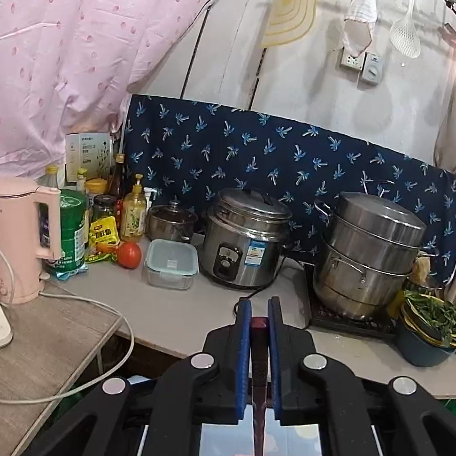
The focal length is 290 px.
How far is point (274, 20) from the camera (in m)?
0.803
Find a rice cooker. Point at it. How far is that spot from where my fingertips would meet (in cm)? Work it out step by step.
Where the fingertips would meet: pixel (258, 304), depth ~ 13.1 cm
Rice cooker: pixel (246, 239), depth ~ 79.1 cm
Ahead = object depth - fingertip depth = 79.1 - 13.1 = 66.0 cm
Right of the fingertips ~ -3.4 cm
Down from the fingertips ~ -0.7 cm
Distance = sqrt(ahead**2 + right**2 + down**2) = sqrt(66.0**2 + (-3.4)**2 + (-0.7)**2) = 66.1 cm
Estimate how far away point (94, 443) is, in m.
0.040
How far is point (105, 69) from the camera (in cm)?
72.3
